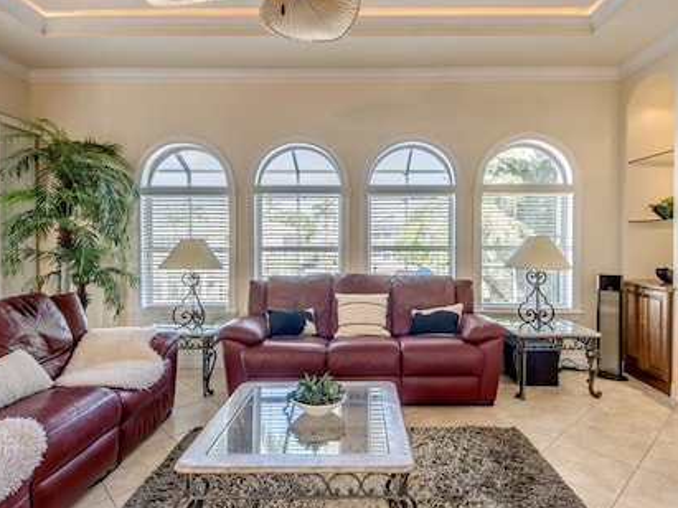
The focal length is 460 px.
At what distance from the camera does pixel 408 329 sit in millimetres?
4185

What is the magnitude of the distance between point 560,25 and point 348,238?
2.71 meters

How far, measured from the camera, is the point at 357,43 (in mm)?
4089

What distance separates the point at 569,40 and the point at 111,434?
4619mm

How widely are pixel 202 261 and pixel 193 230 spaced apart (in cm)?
98

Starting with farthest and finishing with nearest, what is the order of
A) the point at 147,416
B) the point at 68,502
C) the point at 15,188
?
the point at 15,188, the point at 147,416, the point at 68,502

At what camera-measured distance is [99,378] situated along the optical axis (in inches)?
110

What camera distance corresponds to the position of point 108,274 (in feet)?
14.4

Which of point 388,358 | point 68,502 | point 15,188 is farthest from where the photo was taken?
point 15,188

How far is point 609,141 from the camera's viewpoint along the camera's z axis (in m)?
4.74

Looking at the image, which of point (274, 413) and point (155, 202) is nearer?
point (274, 413)

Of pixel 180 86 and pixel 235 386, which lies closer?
pixel 235 386

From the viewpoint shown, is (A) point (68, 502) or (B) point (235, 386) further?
(B) point (235, 386)

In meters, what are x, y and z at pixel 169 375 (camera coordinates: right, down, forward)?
(-1.24, 0.89, 3.38)

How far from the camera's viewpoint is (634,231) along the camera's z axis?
4.61 meters

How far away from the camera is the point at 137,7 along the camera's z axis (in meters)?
3.91

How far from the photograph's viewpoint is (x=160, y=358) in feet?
10.6

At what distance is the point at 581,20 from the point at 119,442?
4.70 metres

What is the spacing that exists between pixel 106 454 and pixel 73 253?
2.38 meters

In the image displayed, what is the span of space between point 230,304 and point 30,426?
2914mm

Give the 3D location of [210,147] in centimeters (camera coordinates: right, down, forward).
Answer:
(-135, -112, 490)

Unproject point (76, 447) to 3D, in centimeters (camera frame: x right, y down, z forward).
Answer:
(-127, 94, 226)

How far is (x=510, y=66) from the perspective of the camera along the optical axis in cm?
467
